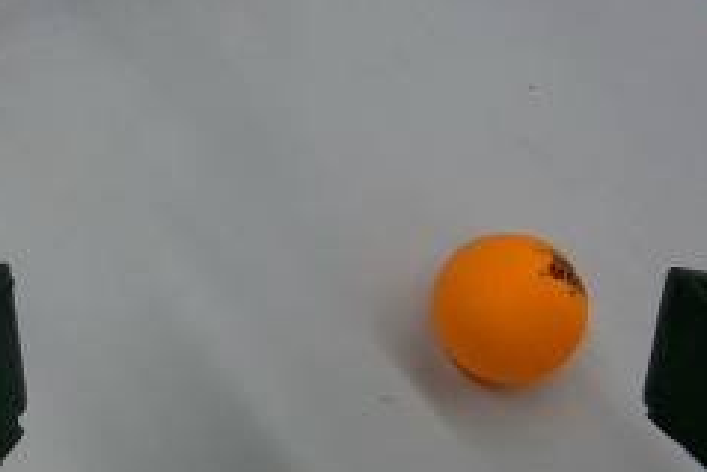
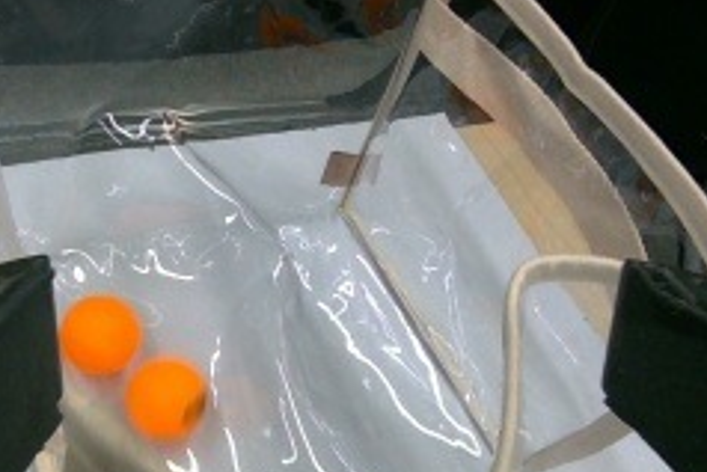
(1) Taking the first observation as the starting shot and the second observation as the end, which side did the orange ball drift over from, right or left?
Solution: right
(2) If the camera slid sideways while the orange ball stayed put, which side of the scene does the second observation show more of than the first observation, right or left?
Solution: right
